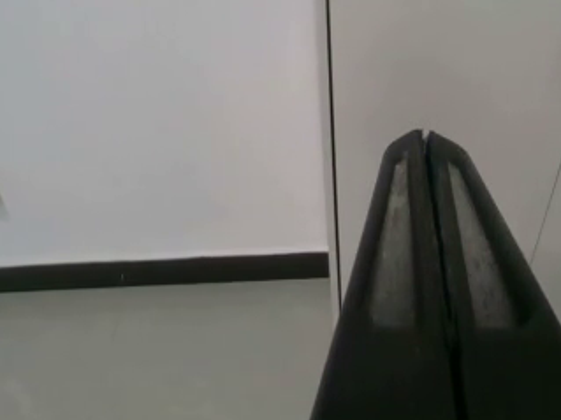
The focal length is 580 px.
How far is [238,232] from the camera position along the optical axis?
1009 mm

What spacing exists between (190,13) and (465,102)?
386 mm

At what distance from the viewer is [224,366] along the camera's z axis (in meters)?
0.986

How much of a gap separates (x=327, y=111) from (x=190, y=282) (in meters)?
0.672

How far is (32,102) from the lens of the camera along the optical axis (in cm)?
83.1

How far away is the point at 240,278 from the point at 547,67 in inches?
28.80

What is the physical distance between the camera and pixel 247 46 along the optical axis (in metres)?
0.749

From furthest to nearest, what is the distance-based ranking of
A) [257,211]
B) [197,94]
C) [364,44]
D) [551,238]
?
[257,211] > [197,94] > [551,238] > [364,44]

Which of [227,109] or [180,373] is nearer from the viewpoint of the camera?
[227,109]

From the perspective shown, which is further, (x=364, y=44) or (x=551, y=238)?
(x=551, y=238)

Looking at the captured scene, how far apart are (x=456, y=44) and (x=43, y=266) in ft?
2.830

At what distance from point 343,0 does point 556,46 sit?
187 mm

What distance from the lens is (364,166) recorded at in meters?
0.536

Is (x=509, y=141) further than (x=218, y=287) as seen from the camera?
No

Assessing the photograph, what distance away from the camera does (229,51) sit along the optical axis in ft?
2.482

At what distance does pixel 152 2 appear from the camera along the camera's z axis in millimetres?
713

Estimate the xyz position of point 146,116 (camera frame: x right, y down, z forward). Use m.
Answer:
(-0.183, -0.132, 0.840)

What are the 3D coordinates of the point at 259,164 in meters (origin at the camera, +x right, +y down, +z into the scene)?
(-0.030, -0.071, 0.895)

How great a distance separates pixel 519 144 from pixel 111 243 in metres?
0.731

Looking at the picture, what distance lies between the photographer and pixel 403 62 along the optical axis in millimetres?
456

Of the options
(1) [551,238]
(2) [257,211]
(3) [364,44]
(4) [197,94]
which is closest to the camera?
(3) [364,44]

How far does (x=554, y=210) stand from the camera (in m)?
0.589

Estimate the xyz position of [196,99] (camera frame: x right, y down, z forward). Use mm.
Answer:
(-113, -154, 813)
